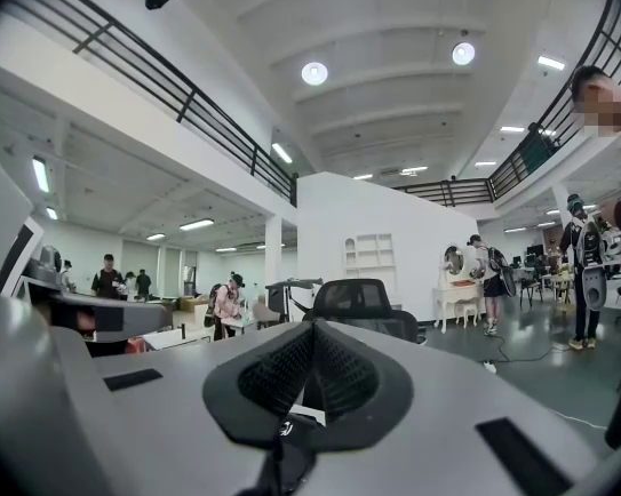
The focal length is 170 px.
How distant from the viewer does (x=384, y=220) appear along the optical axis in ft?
11.422

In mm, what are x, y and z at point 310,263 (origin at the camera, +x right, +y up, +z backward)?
(0, -358, -3954)

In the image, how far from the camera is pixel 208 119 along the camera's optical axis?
6.984 ft

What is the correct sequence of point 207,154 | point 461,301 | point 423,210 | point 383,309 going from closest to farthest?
point 383,309 < point 207,154 < point 461,301 < point 423,210

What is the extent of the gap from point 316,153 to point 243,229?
3.886 meters

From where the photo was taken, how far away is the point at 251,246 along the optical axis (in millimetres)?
6125

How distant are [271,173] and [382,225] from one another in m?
2.815

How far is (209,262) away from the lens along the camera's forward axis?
6.673 metres

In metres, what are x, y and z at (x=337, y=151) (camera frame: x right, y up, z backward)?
(1.071, 3.789, -6.127)

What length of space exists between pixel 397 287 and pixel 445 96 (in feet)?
19.670

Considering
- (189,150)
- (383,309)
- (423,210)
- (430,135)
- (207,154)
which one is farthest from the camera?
(430,135)

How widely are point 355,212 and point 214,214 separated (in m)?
3.362

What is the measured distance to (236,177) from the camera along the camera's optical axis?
248.1 centimetres

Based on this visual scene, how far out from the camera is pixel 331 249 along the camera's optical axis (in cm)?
380.2

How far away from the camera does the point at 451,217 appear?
9.995ft

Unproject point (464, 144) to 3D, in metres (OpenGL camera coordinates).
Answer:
(5.203, 3.412, -3.998)

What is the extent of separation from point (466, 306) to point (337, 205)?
3418 mm

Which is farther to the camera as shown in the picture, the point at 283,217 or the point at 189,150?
the point at 283,217

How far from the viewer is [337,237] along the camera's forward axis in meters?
3.787

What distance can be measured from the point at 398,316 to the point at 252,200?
2820 millimetres

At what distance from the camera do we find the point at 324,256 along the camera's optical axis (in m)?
3.842

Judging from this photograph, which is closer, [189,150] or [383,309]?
[383,309]

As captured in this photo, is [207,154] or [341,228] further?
[341,228]
